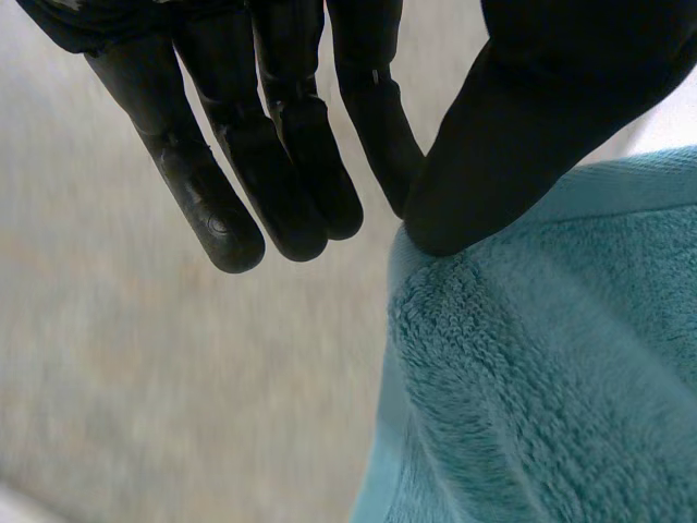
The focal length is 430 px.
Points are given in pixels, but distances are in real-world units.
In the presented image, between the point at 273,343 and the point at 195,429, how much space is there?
0.142 metres

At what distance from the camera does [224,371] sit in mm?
541

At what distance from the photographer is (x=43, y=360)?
1.663ft

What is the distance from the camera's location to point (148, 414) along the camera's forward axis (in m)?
0.522

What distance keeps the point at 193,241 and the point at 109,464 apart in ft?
0.945

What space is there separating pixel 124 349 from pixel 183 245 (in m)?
0.145

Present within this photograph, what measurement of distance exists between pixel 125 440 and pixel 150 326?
14.1cm

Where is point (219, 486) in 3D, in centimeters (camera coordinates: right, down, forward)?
(-16.2, 27.6, 53.0)

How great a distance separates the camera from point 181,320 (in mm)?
536

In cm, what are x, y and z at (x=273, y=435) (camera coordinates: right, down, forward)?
(-9.7, 21.8, 54.5)

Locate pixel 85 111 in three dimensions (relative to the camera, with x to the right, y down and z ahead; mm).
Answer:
(-335, -195, 537)

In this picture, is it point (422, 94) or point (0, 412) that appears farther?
point (422, 94)

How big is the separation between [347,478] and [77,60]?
0.643 meters

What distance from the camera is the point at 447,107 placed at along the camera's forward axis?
61.9cm

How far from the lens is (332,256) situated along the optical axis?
1.886 feet

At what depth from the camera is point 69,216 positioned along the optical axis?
1.718ft

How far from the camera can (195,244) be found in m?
0.546

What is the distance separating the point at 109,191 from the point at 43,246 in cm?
10.2

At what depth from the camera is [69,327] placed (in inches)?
20.26
